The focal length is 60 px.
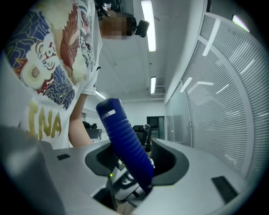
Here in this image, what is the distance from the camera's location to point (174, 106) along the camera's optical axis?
2.132 m

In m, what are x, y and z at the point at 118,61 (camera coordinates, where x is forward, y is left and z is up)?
(2.196, 0.715, 1.875)

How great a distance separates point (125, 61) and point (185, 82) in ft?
7.577

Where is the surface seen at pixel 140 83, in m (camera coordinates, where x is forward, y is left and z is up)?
(3.405, -0.240, 1.327)

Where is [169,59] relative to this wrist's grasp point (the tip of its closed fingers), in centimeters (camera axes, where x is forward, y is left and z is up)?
(165.9, -119.6, 173.9)

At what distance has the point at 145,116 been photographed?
4.286 meters

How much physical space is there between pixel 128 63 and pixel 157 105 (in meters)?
3.270

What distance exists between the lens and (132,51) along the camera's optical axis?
6.163 feet

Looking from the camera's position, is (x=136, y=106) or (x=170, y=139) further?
(x=136, y=106)

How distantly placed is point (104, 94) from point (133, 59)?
2.759 metres

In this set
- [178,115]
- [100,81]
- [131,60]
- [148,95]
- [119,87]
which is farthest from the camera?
[148,95]

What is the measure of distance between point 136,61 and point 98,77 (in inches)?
76.99

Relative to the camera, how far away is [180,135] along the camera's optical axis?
5.616 ft

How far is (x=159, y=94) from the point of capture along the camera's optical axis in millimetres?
4013

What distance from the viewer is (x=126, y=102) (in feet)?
15.918

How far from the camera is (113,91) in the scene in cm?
368.2

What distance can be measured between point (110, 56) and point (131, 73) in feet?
4.004

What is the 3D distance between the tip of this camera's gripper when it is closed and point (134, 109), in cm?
445.9

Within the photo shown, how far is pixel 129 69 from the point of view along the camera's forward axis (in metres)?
2.589

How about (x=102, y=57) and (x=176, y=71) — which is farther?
(x=102, y=57)

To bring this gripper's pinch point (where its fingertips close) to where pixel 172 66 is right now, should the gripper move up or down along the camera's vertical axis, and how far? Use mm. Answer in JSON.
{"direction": "up", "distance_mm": 1423}

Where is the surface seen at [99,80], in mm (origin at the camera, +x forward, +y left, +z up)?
(2870, 1862, 1378)

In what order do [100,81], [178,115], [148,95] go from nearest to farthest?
[178,115] → [100,81] → [148,95]

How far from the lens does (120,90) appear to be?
3.706 metres

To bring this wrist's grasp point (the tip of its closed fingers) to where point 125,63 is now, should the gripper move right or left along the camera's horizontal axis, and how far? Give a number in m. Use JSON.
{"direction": "left", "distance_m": 0.409}

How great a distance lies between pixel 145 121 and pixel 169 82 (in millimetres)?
2834

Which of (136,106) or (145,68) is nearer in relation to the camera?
(145,68)
